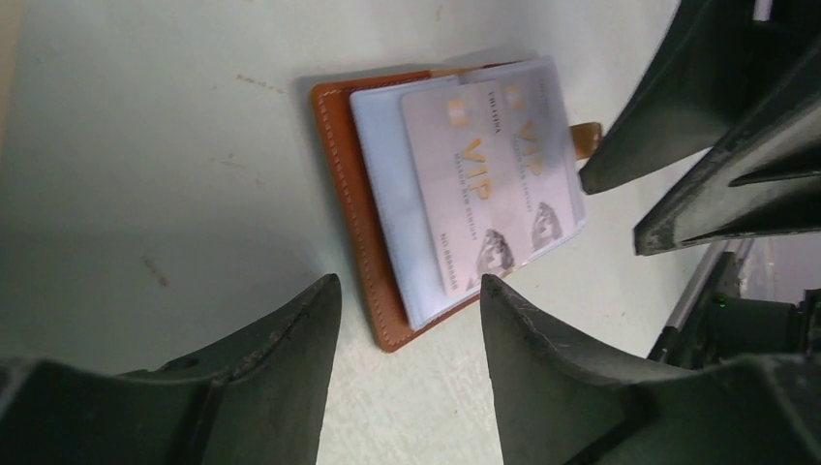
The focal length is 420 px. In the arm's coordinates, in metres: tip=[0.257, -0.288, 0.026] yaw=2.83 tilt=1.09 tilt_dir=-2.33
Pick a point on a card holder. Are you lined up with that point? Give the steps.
Card holder: pixel (394, 333)
Going straight down, the gripper lands at: (385, 281)
Offset right in the image ≈ 0.006 m
Offset up in the image ≈ -0.021 m
Image right, in the arm's axes = (cos(yaw), sin(yaw)) = (cos(2.83), sin(2.83)) = (-0.952, 0.307)
Image up, in the arm's axes = (-sin(yaw), cos(yaw)) = (-0.307, -0.952)
Move = offset right × image right + offset up × image up = 0.006 × (-0.952, 0.307) + (-0.021) × (-0.307, -0.952) = (0.001, 0.022) m
Goal = tip + move = (0.257, -0.288) + (0.001, 0.022) = (0.258, -0.266) m
Length of the move = √(0.001² + 0.022²) = 0.022 m
Lined up (within 0.02 m)? 0.022 ≥ 0.02, so no
